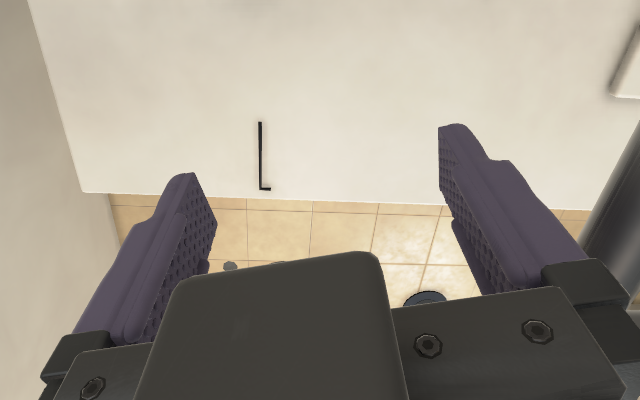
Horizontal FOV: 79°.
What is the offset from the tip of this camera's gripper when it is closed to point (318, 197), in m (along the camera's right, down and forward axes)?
(-0.002, 0.004, 0.530)

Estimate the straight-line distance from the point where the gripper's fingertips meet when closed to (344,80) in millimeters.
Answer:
458

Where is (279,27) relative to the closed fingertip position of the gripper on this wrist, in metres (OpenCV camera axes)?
(-0.056, -0.230, 0.381)

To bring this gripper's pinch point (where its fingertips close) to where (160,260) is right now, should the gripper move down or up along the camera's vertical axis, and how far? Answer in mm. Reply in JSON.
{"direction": "down", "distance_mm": 26}

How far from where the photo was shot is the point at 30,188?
1215 mm

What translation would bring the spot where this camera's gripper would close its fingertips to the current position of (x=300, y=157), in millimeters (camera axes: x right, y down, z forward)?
(-32, -62, 487)

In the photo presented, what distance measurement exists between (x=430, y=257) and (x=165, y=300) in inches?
80.14

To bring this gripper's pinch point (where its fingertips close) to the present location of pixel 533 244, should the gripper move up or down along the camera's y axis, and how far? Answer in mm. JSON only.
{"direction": "down", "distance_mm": 19}

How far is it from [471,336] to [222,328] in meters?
0.042

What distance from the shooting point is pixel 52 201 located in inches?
52.41

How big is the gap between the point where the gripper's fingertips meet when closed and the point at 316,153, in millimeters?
489

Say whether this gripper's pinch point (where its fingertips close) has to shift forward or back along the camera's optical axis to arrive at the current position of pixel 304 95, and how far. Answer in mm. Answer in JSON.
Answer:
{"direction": "forward", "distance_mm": 433}

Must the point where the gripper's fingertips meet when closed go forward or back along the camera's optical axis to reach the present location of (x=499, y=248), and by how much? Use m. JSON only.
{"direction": "back", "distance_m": 0.064}

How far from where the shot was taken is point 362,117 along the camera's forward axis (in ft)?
2.014

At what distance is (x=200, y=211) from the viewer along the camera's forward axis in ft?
0.504

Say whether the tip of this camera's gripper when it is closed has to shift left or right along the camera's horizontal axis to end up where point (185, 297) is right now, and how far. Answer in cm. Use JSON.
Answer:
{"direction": "left", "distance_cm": 1.9}

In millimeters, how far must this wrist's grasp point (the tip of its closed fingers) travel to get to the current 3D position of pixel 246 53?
456

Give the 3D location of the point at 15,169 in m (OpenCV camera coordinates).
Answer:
(-0.894, -0.090, 1.145)

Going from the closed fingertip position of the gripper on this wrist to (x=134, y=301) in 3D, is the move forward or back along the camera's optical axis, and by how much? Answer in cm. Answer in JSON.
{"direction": "back", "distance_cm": 5.6}

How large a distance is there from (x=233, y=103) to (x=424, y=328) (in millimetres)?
570
